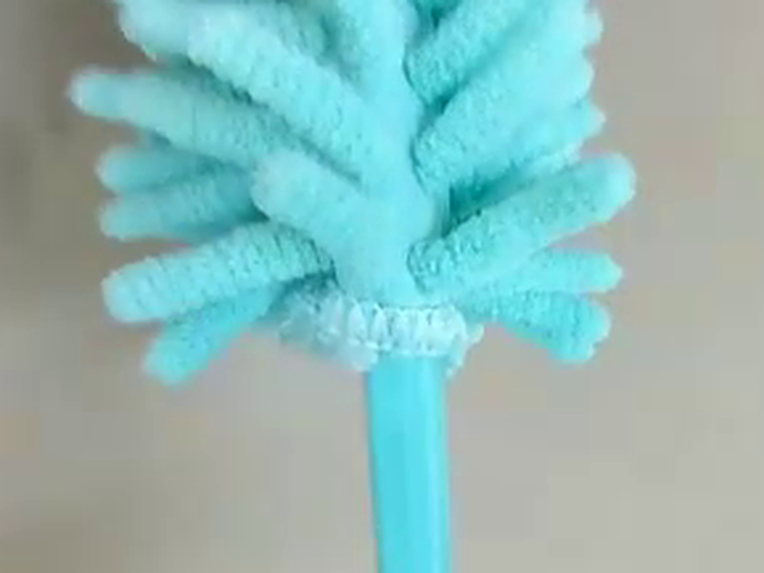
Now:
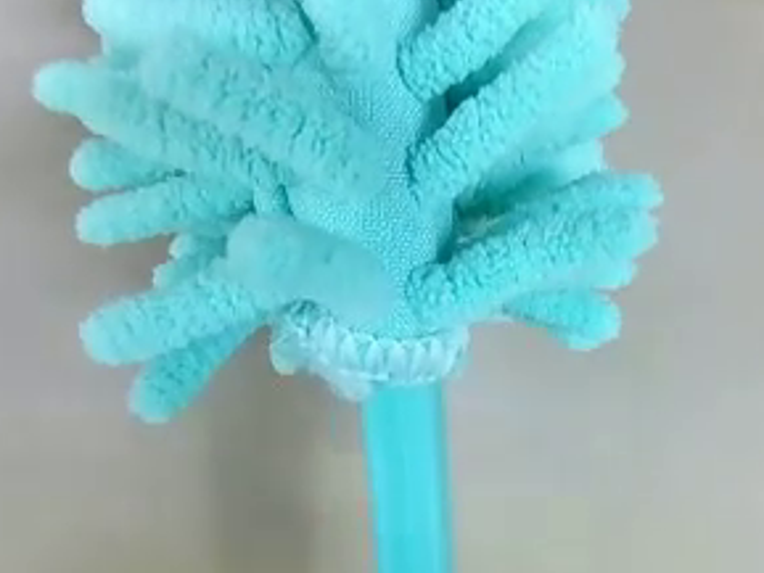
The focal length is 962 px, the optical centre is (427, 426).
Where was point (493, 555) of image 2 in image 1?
out of view
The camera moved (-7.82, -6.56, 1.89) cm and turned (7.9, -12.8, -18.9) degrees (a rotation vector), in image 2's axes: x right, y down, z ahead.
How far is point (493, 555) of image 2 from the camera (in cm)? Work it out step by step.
Match in image 1: out of view, so can't triangulate
Depth by eye ~ 20.6 cm
